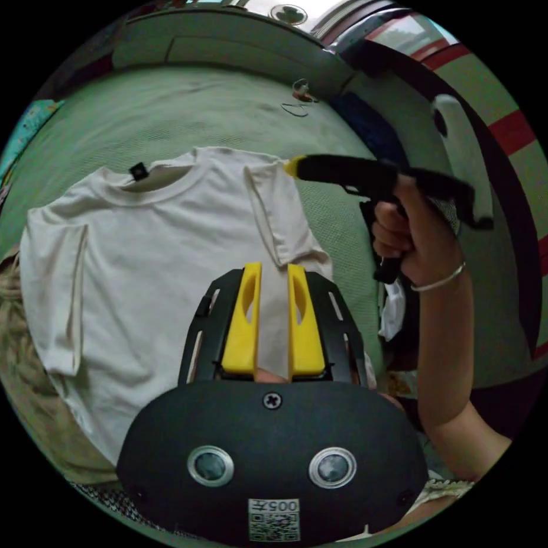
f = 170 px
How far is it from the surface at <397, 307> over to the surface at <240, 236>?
From the surface at <397, 307> to the surface at <240, 236> it is 35.7cm.
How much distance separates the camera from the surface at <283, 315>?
From where the picture was taken, the surface at <283, 315> is about 25.7cm away.
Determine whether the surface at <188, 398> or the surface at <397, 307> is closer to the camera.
Measured from the camera, the closer of the surface at <188, 398> and the surface at <397, 307> is the surface at <188, 398>.
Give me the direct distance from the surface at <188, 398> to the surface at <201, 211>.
distance from the surface at <188, 398> to the surface at <201, 211> is roughly 24.4cm
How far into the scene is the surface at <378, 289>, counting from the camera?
The surface at <378, 289> sits 37.9cm from the camera.
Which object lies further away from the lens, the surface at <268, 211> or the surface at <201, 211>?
Between the surface at <268, 211> and the surface at <201, 211>, the object deeper in the scene is the surface at <268, 211>.
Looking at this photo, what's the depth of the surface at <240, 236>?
Seen from the camera, the surface at <240, 236> lies at a depth of 25.1cm.
